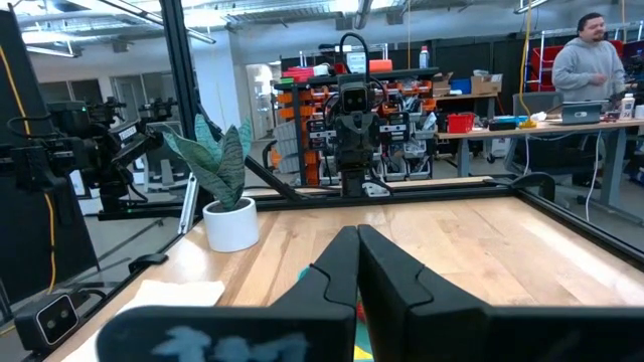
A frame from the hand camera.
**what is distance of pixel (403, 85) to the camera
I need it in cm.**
Estimated at 224.2 cm.

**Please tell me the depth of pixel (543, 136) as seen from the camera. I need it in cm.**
It's about 249.3 cm away.

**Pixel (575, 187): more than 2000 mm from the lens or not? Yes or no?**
Yes

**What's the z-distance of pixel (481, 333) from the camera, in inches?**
Its depth is about 1.4 in.

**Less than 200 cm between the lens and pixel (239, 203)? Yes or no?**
Yes

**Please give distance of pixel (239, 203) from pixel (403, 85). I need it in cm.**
Just about 190.5 cm.

